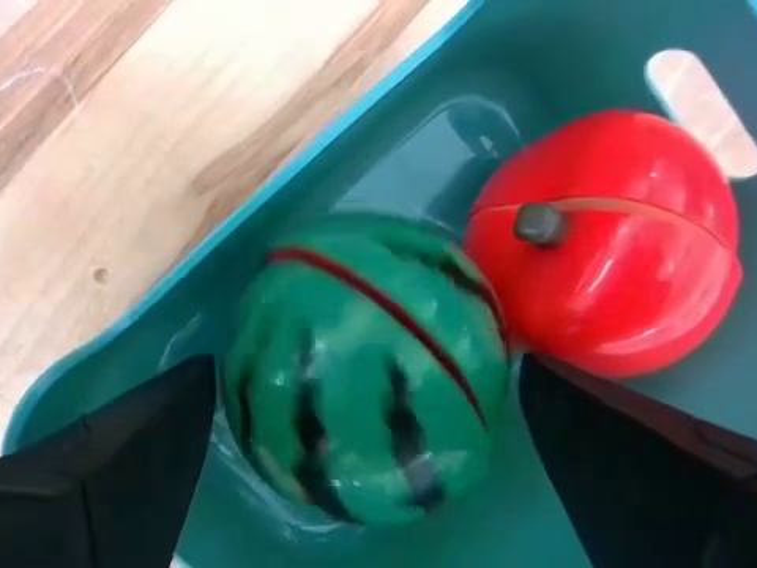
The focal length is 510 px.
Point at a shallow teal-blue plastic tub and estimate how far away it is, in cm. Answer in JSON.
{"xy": [530, 62], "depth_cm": 12.4}
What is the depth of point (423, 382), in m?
0.09
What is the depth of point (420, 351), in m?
0.09
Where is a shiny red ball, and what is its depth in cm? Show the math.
Pixel: (607, 261)
Edge pixels: (555, 131), (671, 364)
Apparent size = √((671 - 555)² + (364 - 131)²) = 260 px
Real size ≈ 5.5 cm
Depth = focal length · real size / apparent size = 510 · 5.5 / 260 = 10.8 cm
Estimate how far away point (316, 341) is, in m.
0.09
